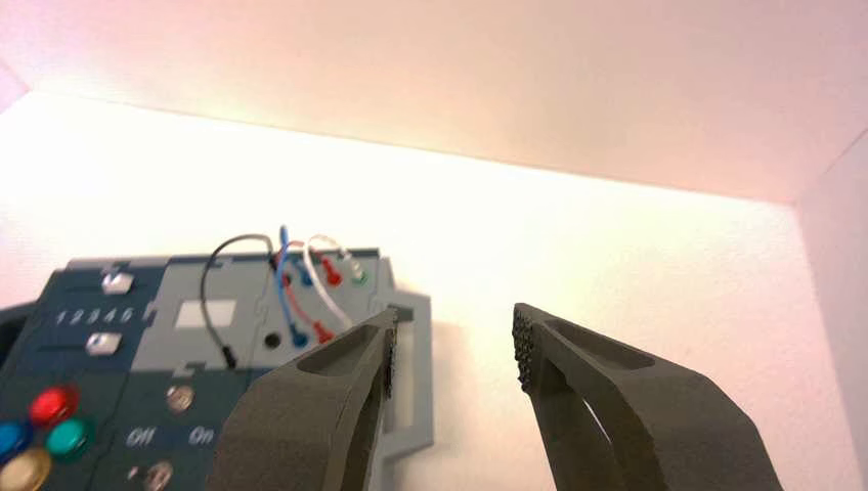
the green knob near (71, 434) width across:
1.1 in.
